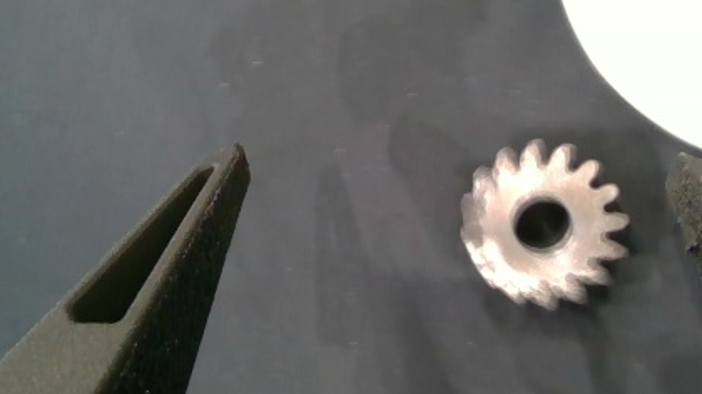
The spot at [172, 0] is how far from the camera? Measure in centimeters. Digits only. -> 19.6
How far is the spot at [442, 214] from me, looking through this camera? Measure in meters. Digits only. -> 0.171
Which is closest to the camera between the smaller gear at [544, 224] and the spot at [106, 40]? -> smaller gear at [544, 224]
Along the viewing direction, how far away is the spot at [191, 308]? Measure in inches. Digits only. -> 3.8
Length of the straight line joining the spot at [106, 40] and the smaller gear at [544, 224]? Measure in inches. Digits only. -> 6.6
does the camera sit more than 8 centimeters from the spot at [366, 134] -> yes
